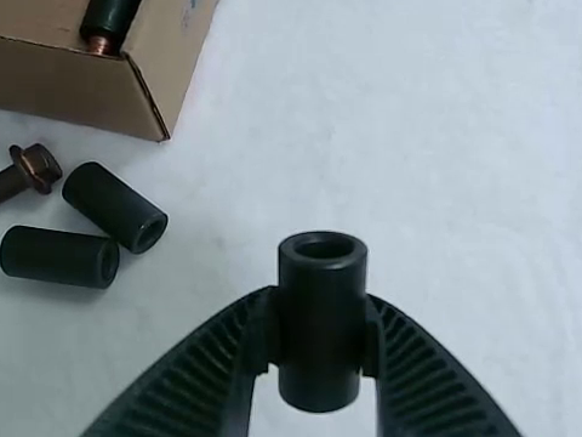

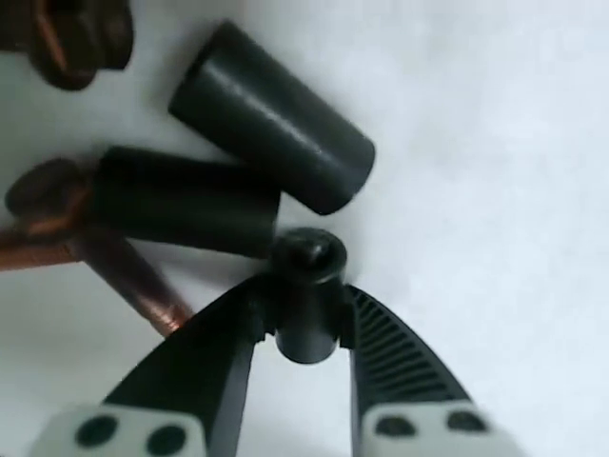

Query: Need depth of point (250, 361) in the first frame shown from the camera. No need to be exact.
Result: approximately 11 centimetres
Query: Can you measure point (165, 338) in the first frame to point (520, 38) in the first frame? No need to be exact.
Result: approximately 19 centimetres
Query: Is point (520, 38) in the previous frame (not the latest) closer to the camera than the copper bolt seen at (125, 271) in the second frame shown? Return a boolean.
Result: false
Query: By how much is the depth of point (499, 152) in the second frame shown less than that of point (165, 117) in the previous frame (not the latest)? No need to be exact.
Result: 13 centimetres
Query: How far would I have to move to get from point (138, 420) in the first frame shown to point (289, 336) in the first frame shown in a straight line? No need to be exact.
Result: approximately 4 centimetres
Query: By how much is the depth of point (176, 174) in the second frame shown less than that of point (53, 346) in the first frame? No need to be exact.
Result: 11 centimetres
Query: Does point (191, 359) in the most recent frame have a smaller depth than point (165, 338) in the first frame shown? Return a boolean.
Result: true
